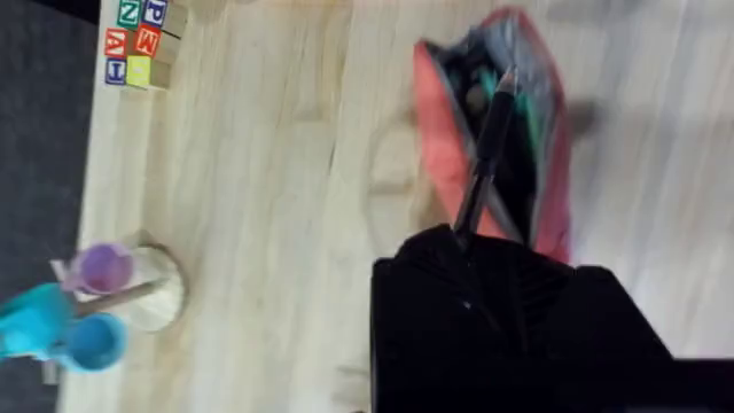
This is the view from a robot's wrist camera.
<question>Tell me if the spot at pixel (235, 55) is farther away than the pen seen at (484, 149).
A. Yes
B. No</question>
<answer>A.</answer>
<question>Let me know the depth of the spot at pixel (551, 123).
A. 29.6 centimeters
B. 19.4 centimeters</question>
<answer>A.</answer>
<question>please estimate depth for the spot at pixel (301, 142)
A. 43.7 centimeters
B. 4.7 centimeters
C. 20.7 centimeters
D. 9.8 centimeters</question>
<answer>A.</answer>
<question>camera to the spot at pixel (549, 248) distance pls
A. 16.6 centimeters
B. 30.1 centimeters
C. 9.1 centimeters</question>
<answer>B.</answer>
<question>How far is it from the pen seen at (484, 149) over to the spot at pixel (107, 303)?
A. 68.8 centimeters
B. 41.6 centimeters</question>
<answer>B.</answer>
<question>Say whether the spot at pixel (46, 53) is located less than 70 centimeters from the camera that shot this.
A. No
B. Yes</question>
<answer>A.</answer>
